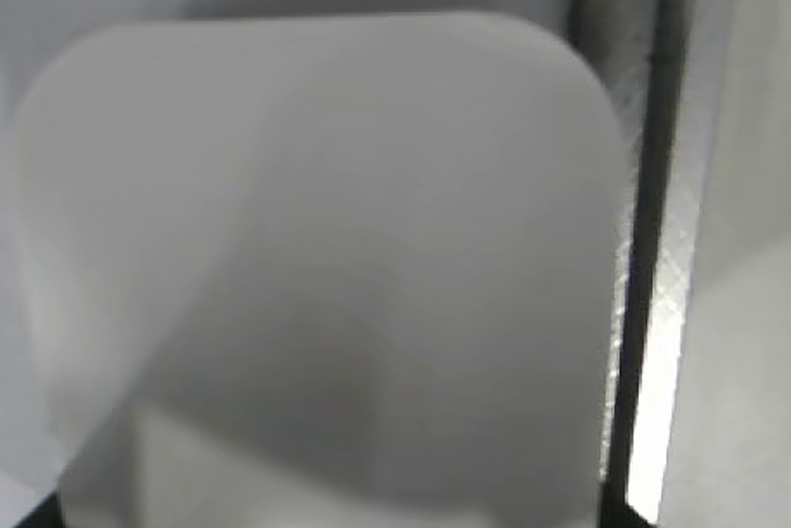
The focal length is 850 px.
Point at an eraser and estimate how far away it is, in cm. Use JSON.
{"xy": [317, 310], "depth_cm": 8.6}
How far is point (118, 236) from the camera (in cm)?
8.4
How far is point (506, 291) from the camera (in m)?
0.085
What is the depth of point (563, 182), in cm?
8.1
